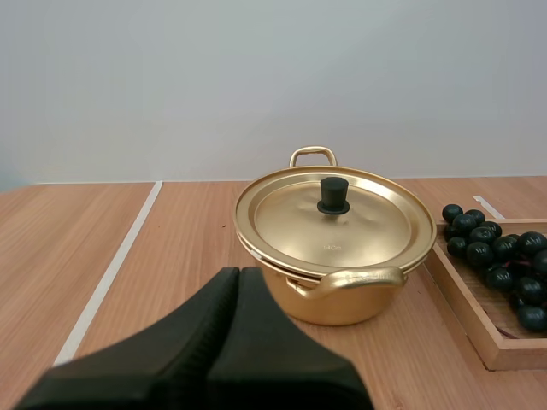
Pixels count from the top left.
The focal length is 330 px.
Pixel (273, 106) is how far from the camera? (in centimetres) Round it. About 44 cm.
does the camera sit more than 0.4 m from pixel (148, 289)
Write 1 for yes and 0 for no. 0
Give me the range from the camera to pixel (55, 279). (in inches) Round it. Looks like 13 in.
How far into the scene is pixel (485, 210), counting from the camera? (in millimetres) Close to 429 mm.
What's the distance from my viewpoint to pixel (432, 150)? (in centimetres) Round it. 49 cm, roughly.
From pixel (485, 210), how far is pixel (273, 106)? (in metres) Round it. Best guess: 0.31 m.
